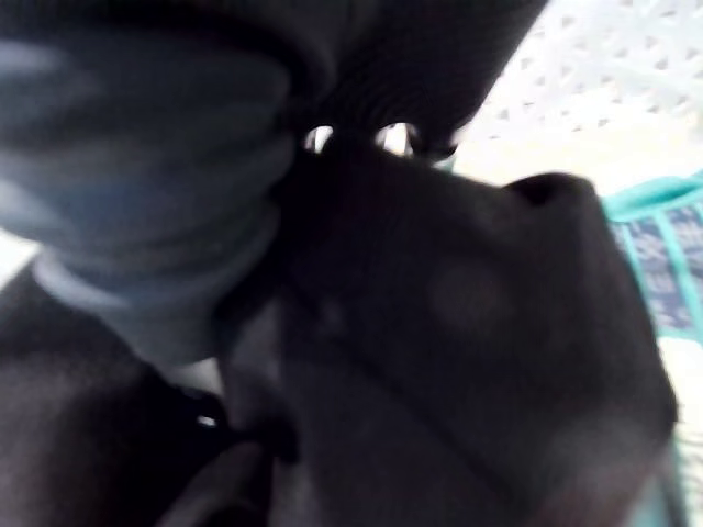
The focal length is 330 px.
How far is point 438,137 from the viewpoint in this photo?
8.0 centimetres

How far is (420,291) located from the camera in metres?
0.065

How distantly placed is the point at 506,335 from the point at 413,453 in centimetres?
2.9

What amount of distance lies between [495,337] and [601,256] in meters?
0.035

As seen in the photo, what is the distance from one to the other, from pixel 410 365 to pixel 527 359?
0.078 feet

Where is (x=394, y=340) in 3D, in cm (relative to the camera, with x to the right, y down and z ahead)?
(1.0, 1.2, 6.2)

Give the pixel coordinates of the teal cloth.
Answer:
(659, 251)

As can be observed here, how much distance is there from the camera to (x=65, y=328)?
7.5cm

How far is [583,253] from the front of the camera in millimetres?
74

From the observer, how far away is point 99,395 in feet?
0.221

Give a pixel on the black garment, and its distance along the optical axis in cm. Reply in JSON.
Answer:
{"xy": [472, 331], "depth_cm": 6.4}

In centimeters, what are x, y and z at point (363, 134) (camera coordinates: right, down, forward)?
(0.4, -2.8, 6.7)

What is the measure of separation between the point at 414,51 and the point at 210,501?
81 mm

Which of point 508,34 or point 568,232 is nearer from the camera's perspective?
point 508,34

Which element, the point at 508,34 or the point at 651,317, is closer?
the point at 508,34

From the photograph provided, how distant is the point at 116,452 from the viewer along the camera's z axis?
2.56 inches

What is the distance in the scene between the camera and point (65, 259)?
0.049 meters

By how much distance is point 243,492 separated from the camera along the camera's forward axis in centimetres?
6.1
